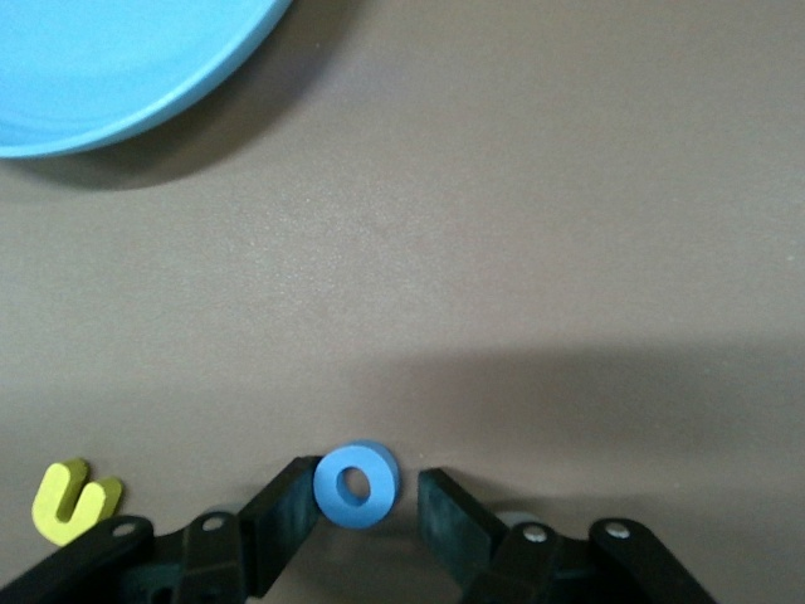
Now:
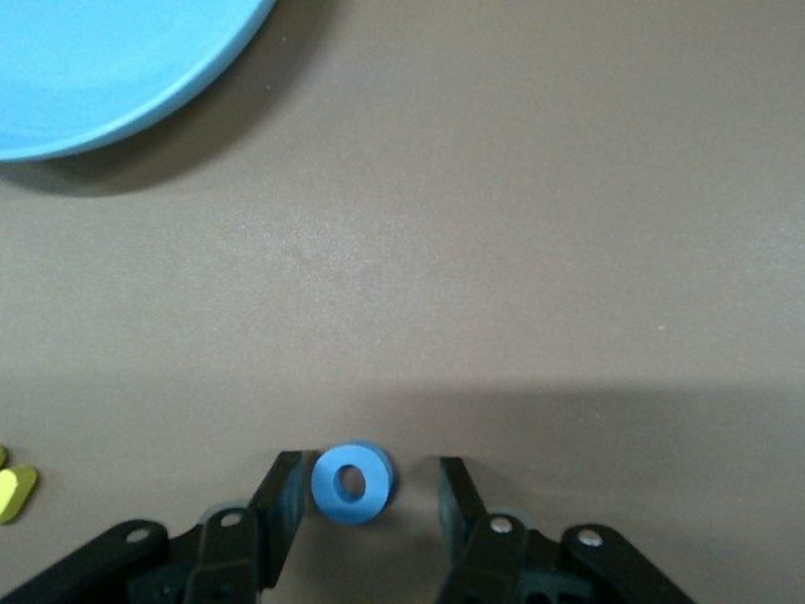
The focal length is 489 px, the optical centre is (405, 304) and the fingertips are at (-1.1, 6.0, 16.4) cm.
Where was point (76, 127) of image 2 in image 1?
[103, 117]
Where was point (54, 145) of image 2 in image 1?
[79, 138]
